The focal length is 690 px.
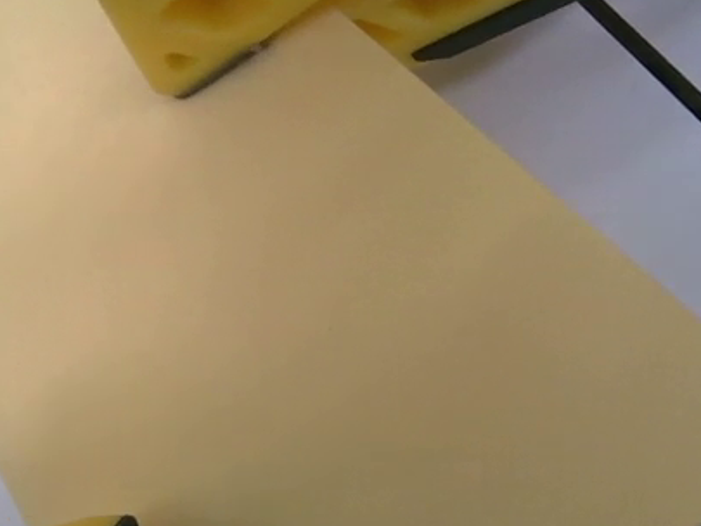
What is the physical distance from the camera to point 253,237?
96mm

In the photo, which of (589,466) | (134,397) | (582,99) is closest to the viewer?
(589,466)

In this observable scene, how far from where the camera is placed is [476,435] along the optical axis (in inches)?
3.19

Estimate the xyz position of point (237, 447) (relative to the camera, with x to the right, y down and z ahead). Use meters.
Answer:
(-0.015, 0.025, 0.092)

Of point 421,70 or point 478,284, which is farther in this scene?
point 421,70

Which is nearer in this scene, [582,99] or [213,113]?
[213,113]

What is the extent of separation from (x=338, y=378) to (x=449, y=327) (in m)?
0.016

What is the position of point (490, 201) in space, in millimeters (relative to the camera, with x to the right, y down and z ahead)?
(17, -7, 85)

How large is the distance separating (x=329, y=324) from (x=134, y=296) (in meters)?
0.033

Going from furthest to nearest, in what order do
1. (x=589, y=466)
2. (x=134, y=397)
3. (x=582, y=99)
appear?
(x=582, y=99)
(x=134, y=397)
(x=589, y=466)

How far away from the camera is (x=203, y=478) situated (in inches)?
3.70

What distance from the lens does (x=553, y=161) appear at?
129 mm

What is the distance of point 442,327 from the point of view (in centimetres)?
8.5

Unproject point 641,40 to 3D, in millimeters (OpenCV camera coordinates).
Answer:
(55, -42, 134)

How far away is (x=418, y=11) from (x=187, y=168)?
0.128 feet

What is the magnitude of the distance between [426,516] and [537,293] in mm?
30

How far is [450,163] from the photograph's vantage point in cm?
8.8

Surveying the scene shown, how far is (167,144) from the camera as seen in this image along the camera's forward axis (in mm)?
103

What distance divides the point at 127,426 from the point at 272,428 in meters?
0.025

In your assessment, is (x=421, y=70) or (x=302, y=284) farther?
(x=421, y=70)

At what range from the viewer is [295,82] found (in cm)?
9.6

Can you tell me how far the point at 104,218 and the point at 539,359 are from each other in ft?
0.224

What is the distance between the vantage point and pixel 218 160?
99 mm
